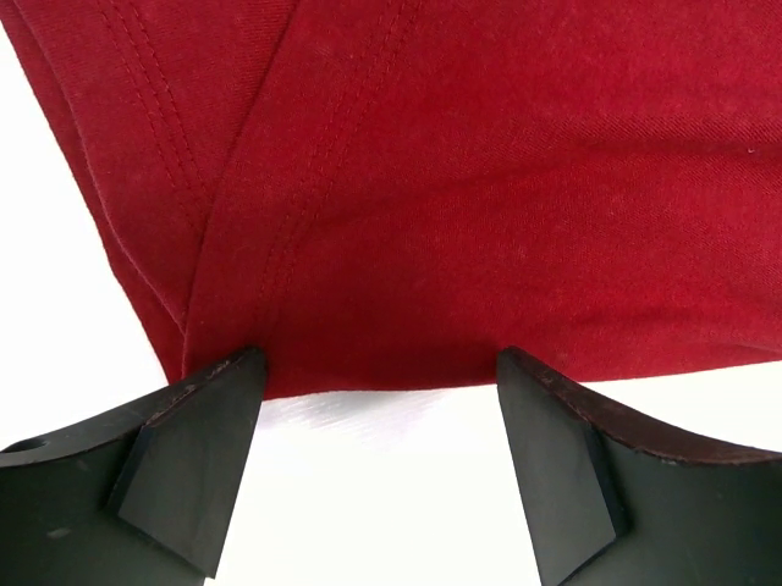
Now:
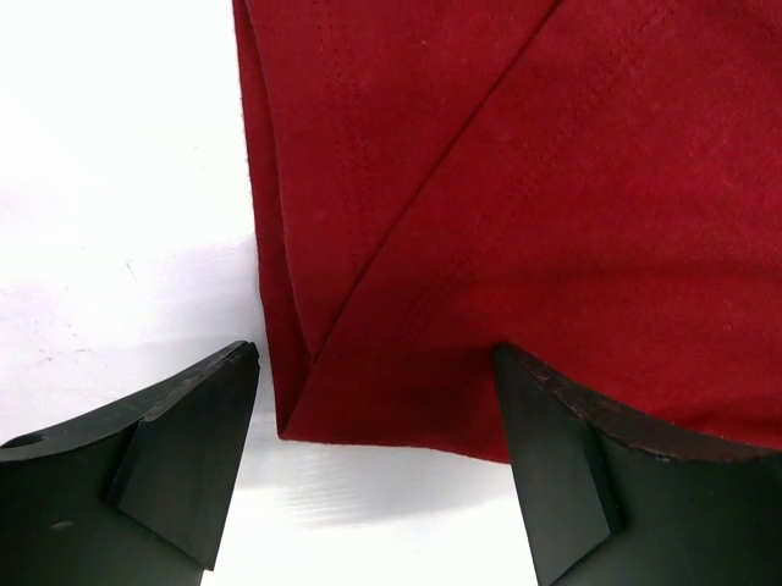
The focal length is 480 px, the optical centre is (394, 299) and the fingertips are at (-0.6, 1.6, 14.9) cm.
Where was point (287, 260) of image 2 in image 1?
[115, 234]
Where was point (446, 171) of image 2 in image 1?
[267, 102]
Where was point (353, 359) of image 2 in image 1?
[225, 319]
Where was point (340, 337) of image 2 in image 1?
[204, 299]
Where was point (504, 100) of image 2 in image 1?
[316, 7]
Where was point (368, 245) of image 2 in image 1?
[199, 201]
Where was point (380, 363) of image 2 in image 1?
[255, 317]
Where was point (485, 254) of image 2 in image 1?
[327, 187]
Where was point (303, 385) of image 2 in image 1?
[182, 353]
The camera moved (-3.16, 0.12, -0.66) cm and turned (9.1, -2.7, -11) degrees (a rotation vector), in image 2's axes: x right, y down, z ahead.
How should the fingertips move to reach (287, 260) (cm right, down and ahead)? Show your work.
Same point in image 1: (115, 234)
Lens distortion: small
With the camera's turn undone = (115, 234) rotated by (-9.1, 2.7, 11) degrees = (158, 263)
Disparity in x = 158 - 287 = -129 px
Pixels from centre = 158 - 394 = -236 px
Depth = (focal length × move right - pixels from centre × move ahead) / disparity = (480 × (-3.16) - (-236) × (-0.66)) / (-129) = (-1516.8 - 155.76) / (-129) = -1672.56 / (-129) = 13.0 cm
Right of the camera = (x - centre x) × depth / focal length = (287 - 394) × 13.0 / 480 = -2.9 cm
Down from the camera = (y - centre y) × depth / focal length = (260 - 299) × 13.0 / 480 = -1.1 cm
From the fingertips = (right, down, depth) - fingertips = (-2.9, -1.1, 13.0) - (-0.6, 1.6, 14.9) = (-2.3, -2.7, -1.9) cm
Between the fingers? no
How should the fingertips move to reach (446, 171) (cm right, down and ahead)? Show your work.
Same point in image 1: (267, 102)
Lens distortion: small
With the camera's turn undone = (267, 102) rotated by (-9.1, 2.7, 11) degrees = (327, 170)
Disparity in x = 327 - 446 = -119 px
Pixels from centre = 327 - 394 = -67 px
Depth = (focal length × move right - pixels from centre × move ahead) / disparity = (480 × (-3.16) - (-67) × (-0.66)) / (-119) = (-1516.8 - 44.22) / (-119) = -1561.02 / (-119) = 13.1 cm
Right of the camera = (x - centre x) × depth / focal length = (446 - 394) × 13.1 / 480 = 1.4 cm
Down from the camera = (y - centre y) × depth / focal length = (171 - 299) × 13.1 / 480 = -3.5 cm
From the fingertips = (right, down, depth) - fingertips = (1.4, -3.5, 13.1) - (-0.6, 1.6, 14.9) = (2.0, -5.1, -1.8) cm
Between the fingers? no
